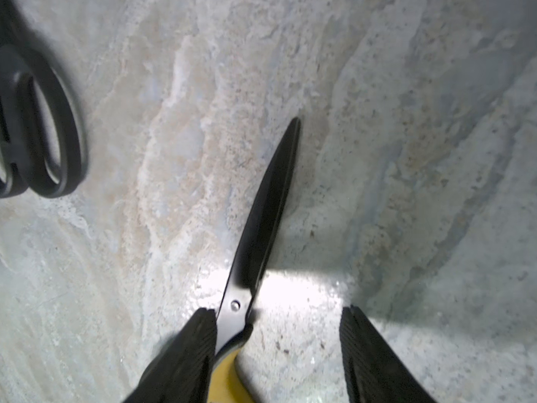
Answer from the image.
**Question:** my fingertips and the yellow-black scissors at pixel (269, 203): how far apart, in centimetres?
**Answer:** 4.1

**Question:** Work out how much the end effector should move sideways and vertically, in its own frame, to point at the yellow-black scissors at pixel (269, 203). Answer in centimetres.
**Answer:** left 0.2, up 3.4

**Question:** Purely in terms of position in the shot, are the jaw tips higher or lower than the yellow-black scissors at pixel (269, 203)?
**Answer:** lower

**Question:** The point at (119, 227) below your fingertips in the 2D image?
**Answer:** no

